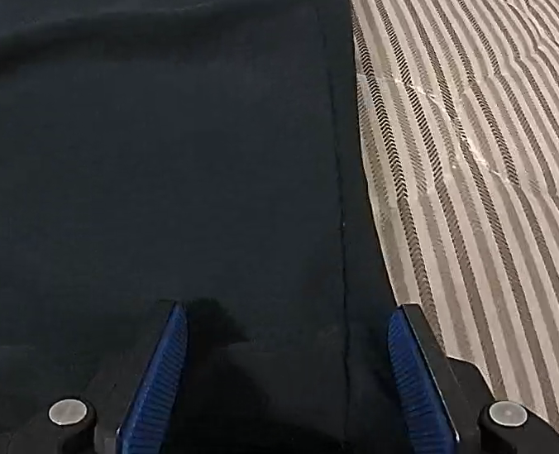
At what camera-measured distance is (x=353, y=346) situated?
131 mm

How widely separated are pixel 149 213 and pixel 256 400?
0.065 meters

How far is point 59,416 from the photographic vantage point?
0.076 metres

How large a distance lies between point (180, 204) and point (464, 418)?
0.104 m

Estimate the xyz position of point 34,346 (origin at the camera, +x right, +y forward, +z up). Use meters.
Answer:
(-0.073, 0.138, -0.037)

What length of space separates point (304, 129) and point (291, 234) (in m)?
0.040

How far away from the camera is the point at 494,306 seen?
6.48 inches

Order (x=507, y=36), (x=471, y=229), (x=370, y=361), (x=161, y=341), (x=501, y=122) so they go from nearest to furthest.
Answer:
(x=161, y=341) < (x=370, y=361) < (x=471, y=229) < (x=501, y=122) < (x=507, y=36)

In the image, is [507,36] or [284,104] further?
[507,36]

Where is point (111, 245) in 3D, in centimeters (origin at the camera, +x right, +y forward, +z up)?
(-5.0, 14.8, -0.6)

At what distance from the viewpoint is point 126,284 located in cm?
14.3

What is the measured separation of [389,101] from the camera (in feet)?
0.708

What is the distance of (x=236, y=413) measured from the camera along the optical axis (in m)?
0.123

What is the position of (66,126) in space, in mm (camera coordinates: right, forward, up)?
(-75, 165, 34)

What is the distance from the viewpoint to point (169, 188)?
0.511 ft

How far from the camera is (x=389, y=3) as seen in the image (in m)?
0.257

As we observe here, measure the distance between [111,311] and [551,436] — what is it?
0.381 feet

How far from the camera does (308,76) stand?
0.180 m

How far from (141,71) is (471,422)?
158mm

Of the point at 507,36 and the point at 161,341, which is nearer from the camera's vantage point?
the point at 161,341

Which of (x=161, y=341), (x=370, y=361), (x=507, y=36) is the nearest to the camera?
(x=161, y=341)

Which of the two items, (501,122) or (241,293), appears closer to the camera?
(241,293)

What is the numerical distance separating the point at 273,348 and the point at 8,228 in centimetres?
9.3
